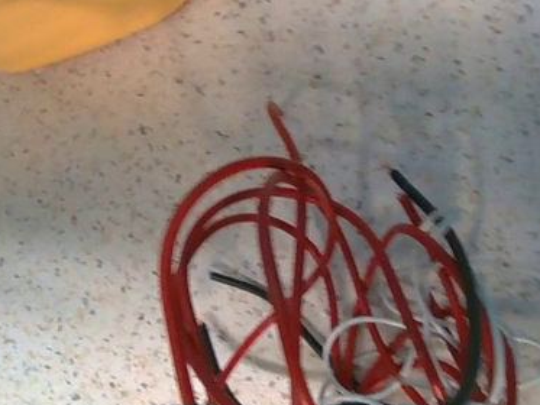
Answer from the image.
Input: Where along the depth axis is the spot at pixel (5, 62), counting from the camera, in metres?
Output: It's roughly 0.264 metres from the lens.
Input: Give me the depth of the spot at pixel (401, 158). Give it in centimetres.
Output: The depth is 20.1 centimetres.
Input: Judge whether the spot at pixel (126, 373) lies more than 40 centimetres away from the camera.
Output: no
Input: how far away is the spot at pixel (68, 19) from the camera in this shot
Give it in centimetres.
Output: Depth: 22.9 centimetres.
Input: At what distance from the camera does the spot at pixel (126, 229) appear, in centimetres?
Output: 25.0 centimetres, roughly.
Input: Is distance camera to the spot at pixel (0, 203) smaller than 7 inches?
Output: no
